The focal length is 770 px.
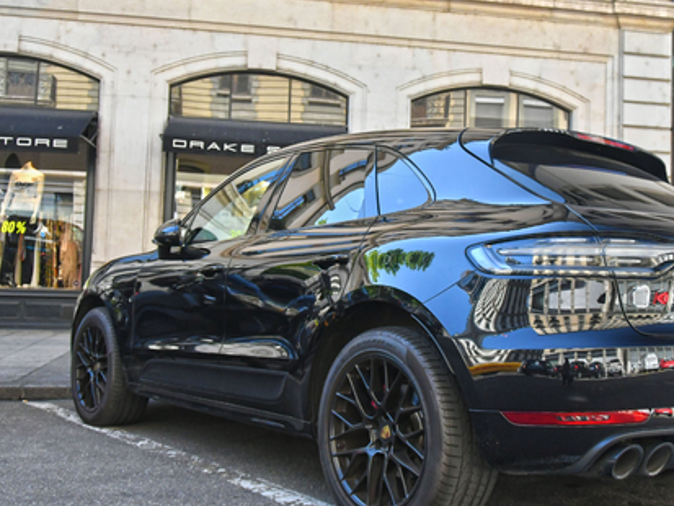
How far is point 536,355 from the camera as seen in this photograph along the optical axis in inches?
90.3

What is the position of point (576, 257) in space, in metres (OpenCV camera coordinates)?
(0.74, 0.01, 2.34)

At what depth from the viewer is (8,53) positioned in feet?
37.1

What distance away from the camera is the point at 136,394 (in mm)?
4651

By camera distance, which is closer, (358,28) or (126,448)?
(126,448)

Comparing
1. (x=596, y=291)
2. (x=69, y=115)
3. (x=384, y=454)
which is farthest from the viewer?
(x=69, y=115)

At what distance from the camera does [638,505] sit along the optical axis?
3102 mm

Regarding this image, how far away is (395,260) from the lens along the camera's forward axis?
2.76 metres

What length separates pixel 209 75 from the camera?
1162 centimetres

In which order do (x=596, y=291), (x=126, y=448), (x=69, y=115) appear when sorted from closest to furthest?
(x=596, y=291) < (x=126, y=448) < (x=69, y=115)

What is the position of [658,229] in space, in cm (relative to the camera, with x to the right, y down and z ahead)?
(107, -8, 248)

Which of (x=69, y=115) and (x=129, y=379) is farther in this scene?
(x=69, y=115)

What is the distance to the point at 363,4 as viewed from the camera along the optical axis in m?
11.6

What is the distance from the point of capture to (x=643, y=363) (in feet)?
7.49

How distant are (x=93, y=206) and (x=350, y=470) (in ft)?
30.6

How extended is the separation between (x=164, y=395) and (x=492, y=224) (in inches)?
91.3

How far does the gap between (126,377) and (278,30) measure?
8.00 metres

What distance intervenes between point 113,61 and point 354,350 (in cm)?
961

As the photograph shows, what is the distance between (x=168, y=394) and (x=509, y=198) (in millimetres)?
2266

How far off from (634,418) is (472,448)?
0.51 metres

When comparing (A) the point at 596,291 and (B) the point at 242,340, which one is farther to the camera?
(B) the point at 242,340

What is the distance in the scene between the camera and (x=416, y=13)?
1165 centimetres

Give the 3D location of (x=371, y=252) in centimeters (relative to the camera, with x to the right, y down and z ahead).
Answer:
(13, 0, 289)
